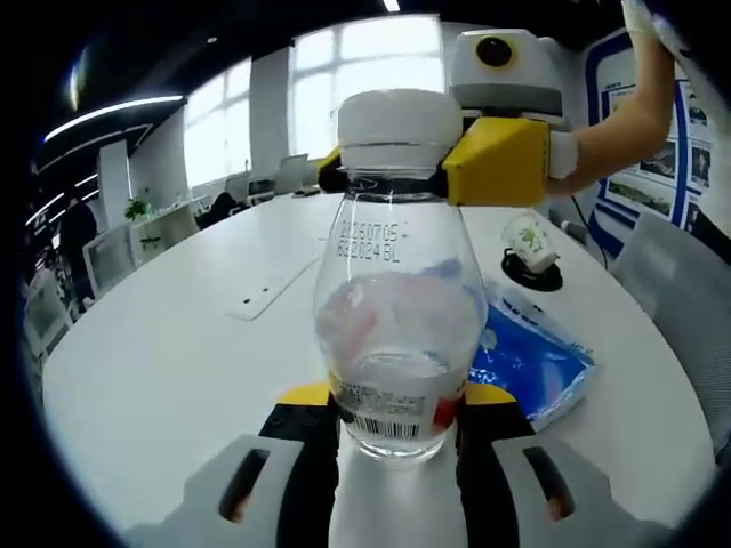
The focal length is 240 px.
How far into the scene is the point at (x=252, y=107), counting from the camera?
Approx. 209.3 centimetres.
Depth of the point at (x=191, y=314) from the viewer?
Approx. 25.3 centimetres.
Range to the point at (x=262, y=123)?
Approx. 220.3 centimetres.
